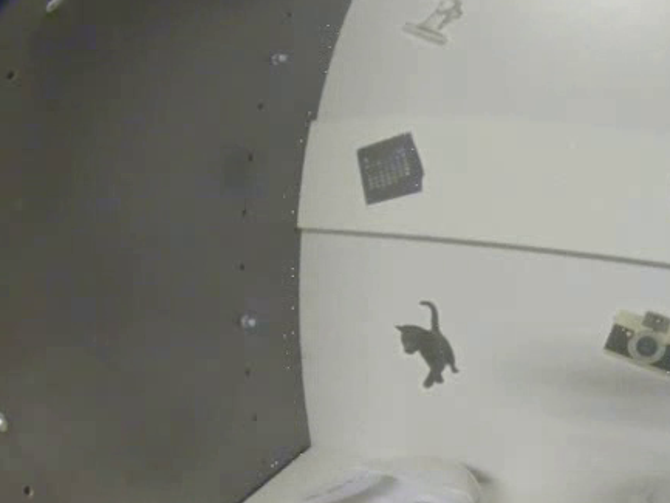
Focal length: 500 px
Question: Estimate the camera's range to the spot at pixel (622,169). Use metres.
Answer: around 0.201 metres

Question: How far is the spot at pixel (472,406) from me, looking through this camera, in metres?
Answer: around 0.248 metres

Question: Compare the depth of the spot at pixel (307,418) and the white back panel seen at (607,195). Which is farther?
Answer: the spot at pixel (307,418)

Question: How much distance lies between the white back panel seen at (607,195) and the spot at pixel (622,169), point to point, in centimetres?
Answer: around 1.7 centimetres

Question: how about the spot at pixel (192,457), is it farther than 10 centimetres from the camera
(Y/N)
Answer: Y

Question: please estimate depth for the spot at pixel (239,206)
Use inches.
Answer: around 10.1 inches

